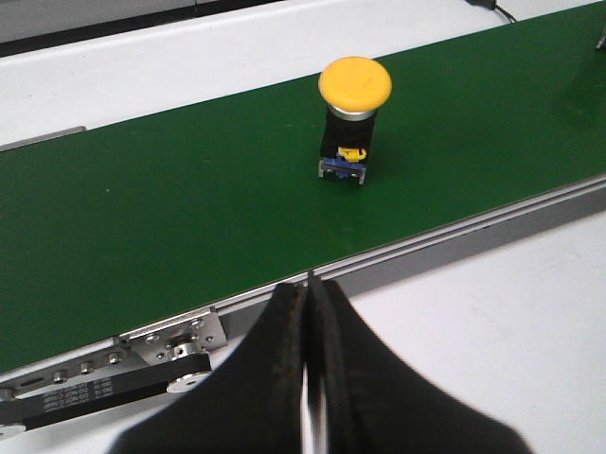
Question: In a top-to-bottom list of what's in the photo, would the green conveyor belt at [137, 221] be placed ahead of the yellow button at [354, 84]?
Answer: No.

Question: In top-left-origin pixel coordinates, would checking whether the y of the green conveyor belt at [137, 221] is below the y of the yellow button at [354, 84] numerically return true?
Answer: No.

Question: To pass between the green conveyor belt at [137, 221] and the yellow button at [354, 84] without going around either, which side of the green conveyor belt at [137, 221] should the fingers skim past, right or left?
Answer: Right.

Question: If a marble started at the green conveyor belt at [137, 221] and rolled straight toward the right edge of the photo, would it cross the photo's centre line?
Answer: Yes.

